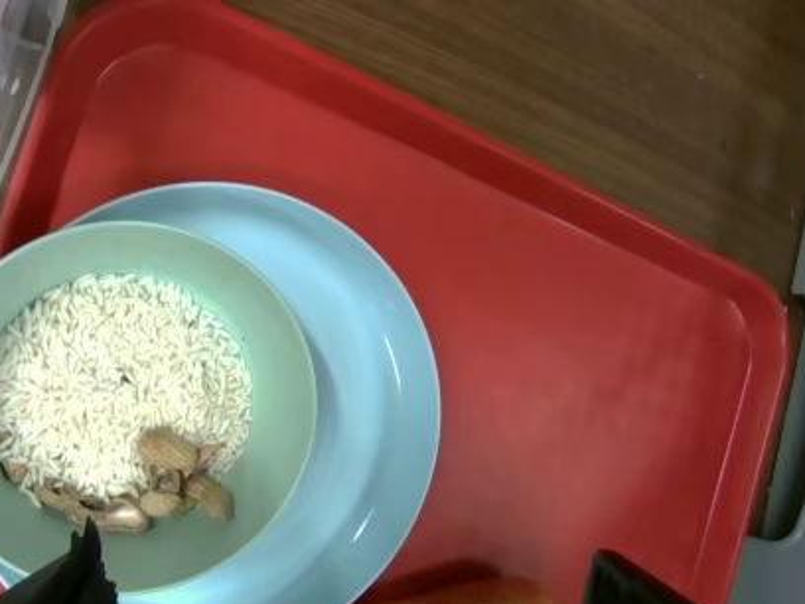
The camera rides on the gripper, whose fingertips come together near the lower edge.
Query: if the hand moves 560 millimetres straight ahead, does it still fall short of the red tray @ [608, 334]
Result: no
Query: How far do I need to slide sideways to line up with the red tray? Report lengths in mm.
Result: right: 137 millimetres
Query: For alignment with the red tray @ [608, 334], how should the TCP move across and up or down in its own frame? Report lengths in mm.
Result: right: 137 millimetres, down: 65 millimetres
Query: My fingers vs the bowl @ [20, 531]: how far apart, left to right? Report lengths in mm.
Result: left: 105 millimetres
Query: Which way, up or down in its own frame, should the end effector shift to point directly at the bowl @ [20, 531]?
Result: down
